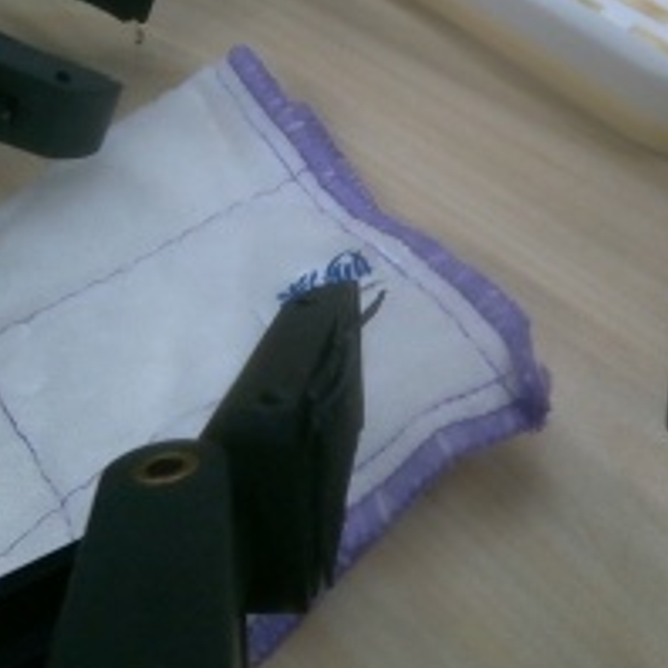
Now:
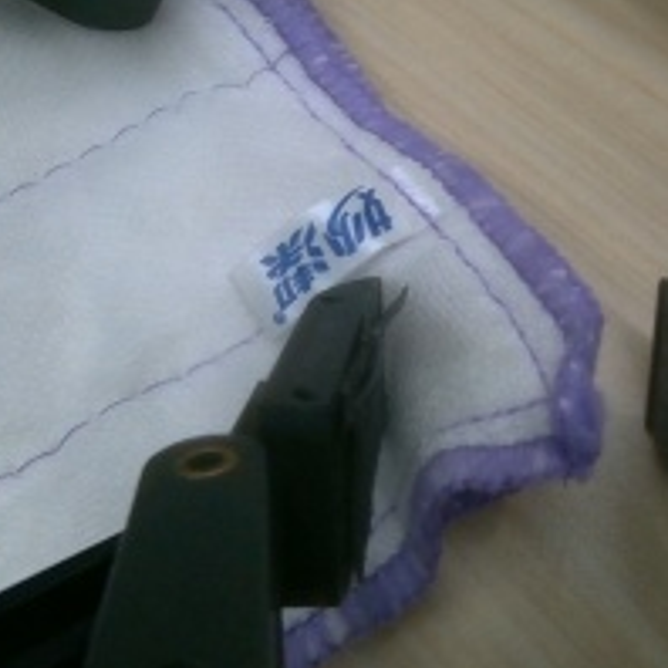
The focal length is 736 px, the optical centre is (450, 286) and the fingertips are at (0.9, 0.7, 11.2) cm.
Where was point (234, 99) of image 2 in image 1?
[266, 203]
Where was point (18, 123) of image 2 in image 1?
[112, 228]
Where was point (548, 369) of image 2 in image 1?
[493, 357]
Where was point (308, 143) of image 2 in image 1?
[316, 227]
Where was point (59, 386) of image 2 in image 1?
[147, 405]
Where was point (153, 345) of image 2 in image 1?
[210, 375]
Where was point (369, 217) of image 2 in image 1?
[356, 267]
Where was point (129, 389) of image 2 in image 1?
[194, 406]
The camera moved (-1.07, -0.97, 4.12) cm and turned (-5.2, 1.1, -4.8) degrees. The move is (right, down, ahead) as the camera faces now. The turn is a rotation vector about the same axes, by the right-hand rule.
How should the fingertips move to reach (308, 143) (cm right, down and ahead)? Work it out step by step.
Match in image 1: (316, 227)
Lens distortion: small
Corrected for the turn = (316, 227) rotated by (5.2, -1.1, 4.8) degrees = (308, 147)
Shift in y = 147 - 143 = 4 px, too small to triangulate
Estimated depth ~ 10.7 cm
Right of the camera = (x - centre x) * depth / focal length = (308 - 450) * 10.7 / 736 = -2.1 cm
Down from the camera = (y - centre y) * depth / focal length = (143 - 286) * 10.7 / 736 = -2.1 cm
From the fingertips = (right, down, depth) - fingertips = (-2.1, -2.1, 10.7) - (0.9, 0.7, 11.2) = (-3.0, -2.8, -0.5) cm
If I closed now, would that point be between the fingertips? no
